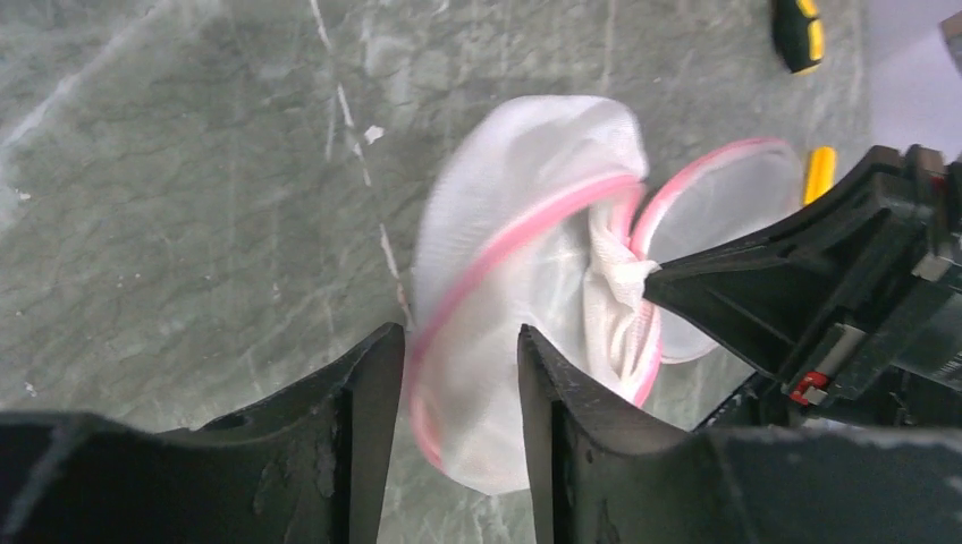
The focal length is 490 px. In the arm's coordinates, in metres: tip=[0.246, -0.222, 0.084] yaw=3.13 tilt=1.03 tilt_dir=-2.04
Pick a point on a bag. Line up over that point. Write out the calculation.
Bag: at (532, 255)
Going straight down, the gripper lands at: (364, 314)
Gap right in the image: about 0.075 m
Gap up in the image: about 0.027 m
Image right, in the arm's axes = (cos(yaw), sin(yaw)) = (cos(3.13), sin(3.13)) = (-1.000, 0.012)
Image up, in the arm's axes = (-sin(yaw), cos(yaw)) = (-0.012, -1.000)
Move = gap right * image right + gap up * image up = 0.075 * (-1.000, 0.012) + 0.027 * (-0.012, -1.000) = (-0.075, -0.026) m
Target = tip + move = (0.246, -0.222) + (-0.075, -0.026) = (0.171, -0.248) m
Length of the move = sqrt((-0.075)^2 + (-0.026)^2) = 0.079 m
Already lined up (within 0.02 m)? 0.079 >= 0.02, so no
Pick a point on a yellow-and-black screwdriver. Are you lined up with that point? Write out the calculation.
Yellow-and-black screwdriver: at (793, 34)
Going straight down, the gripper lands at: (364, 314)
Gap right in the image: about 0.338 m
Gap up in the image: about 0.208 m
Image right, in the arm's axes = (cos(yaw), sin(yaw)) = (cos(3.13), sin(3.13)) = (-1.000, 0.012)
Image up, in the arm's axes = (-sin(yaw), cos(yaw)) = (-0.012, -1.000)
Move = gap right * image right + gap up * image up = 0.338 * (-1.000, 0.012) + 0.208 * (-0.012, -1.000) = (-0.340, -0.204) m
Target = tip + move = (0.246, -0.222) + (-0.340, -0.204) = (-0.094, -0.426) m
Length of the move = sqrt((-0.340)^2 + (-0.204)^2) = 0.397 m
Lined up (within 0.02 m)? 0.397 >= 0.02, so no
